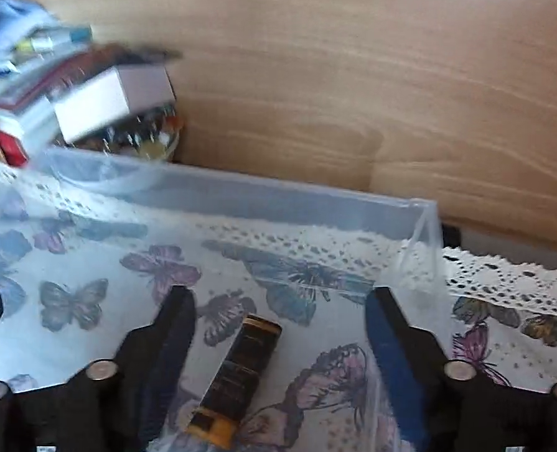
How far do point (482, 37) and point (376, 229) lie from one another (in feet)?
0.494

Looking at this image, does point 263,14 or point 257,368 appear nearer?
point 257,368

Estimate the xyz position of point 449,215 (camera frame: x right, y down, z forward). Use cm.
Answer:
(15.0, -0.8, 31.5)

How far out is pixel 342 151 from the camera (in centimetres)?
30.5

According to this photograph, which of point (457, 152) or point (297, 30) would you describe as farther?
point (457, 152)

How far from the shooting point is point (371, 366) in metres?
0.211

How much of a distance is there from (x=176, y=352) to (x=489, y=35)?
0.843 feet

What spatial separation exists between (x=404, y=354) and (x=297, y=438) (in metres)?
0.129

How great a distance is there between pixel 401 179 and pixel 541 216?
137 millimetres

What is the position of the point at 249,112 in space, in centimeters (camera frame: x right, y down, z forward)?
(-2.4, -9.2, 30.4)

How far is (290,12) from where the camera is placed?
0.237m

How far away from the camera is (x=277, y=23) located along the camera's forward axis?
246 millimetres

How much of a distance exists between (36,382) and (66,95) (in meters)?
0.201

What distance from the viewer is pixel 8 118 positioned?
0.762 ft

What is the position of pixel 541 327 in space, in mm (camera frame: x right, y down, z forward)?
(188, 76, 223)

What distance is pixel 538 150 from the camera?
0.248 m

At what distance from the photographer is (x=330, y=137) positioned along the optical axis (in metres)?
0.300

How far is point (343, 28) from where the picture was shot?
236 mm

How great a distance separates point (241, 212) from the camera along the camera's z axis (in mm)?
253

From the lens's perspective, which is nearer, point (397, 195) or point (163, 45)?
point (163, 45)

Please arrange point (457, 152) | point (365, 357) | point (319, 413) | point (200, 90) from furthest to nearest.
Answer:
point (200, 90) → point (457, 152) → point (365, 357) → point (319, 413)

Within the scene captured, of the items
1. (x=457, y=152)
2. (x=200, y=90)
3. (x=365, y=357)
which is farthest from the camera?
(x=200, y=90)

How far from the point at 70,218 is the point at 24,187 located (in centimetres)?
5.2
